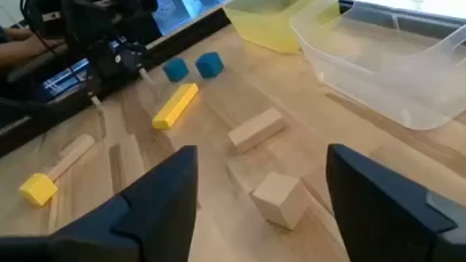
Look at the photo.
Give me the width of the plain wooden cube near <279, 193>, please.
a. 0.04 meters
b. 0.01 meters
c. 0.02 meters
a

Based on this photo, what's the distance between the yellow bin near <264, 31> and the wood block near <264, 125>?
a. 0.21 meters
b. 0.92 meters
c. 0.44 meters
a

Which is the far one, the yellow bin near <264, 31> or the wood block near <264, 125>?
a. the yellow bin
b. the wood block
a

Can you tell how far the plain wooden cube near <279, 193> is from the camera?
a. 0.20 meters
b. 0.29 meters
b

